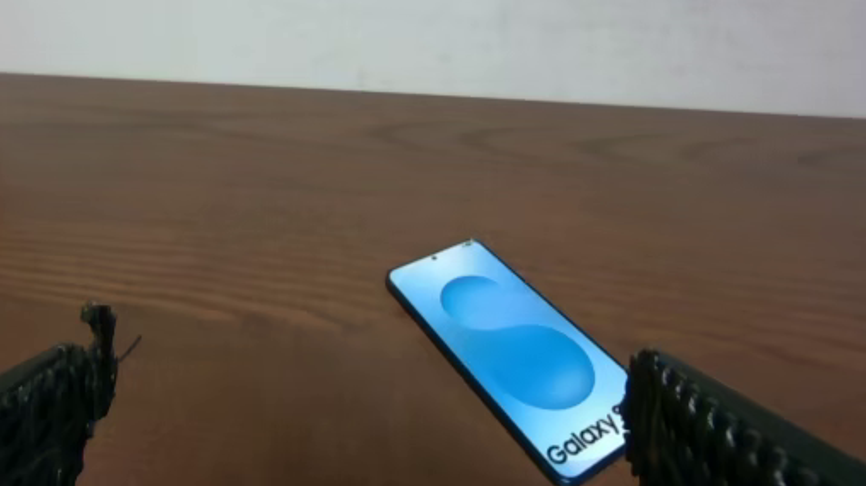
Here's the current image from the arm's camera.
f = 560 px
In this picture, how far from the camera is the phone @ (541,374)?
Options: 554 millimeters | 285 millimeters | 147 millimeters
285 millimeters
